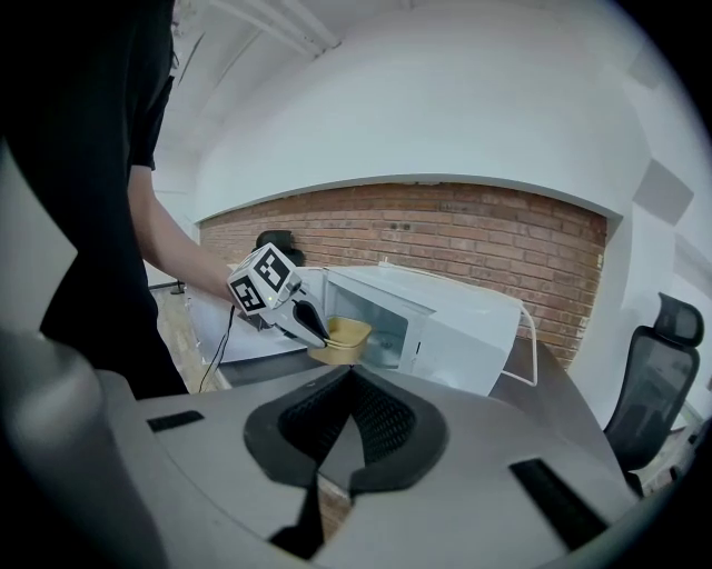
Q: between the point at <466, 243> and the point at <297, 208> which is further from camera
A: The point at <297, 208>.
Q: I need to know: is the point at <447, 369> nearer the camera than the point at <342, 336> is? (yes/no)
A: Yes.
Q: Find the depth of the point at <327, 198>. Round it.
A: 104 centimeters.
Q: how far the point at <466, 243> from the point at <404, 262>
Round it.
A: 32 centimeters.
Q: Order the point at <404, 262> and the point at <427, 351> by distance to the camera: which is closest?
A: The point at <427, 351>.
